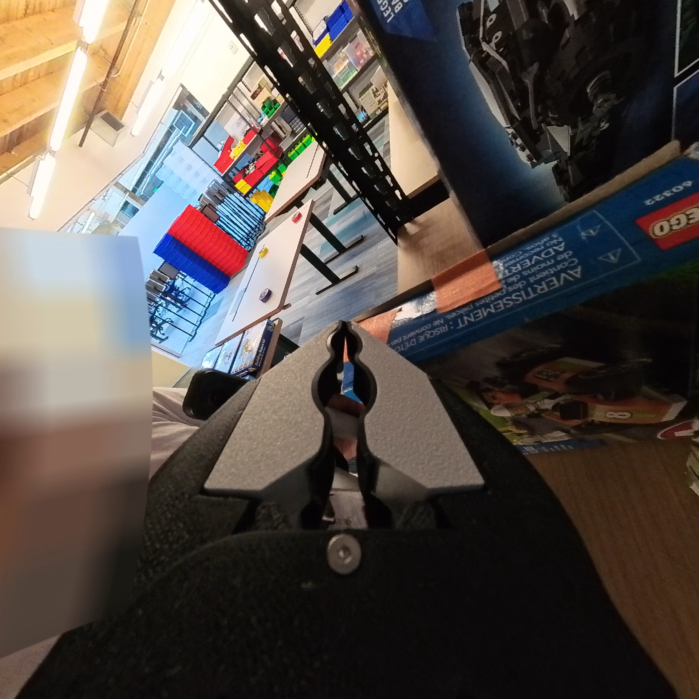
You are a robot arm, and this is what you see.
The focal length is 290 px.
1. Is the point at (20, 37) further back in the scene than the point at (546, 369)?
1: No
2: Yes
2: Yes
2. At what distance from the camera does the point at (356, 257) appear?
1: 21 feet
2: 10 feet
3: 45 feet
2: 10 feet
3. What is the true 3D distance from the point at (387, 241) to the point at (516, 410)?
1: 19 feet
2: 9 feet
2: 9 feet
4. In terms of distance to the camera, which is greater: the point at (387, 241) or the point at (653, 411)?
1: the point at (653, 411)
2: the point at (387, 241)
2: the point at (387, 241)
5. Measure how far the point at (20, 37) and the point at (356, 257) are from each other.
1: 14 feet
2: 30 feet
1: 14 feet
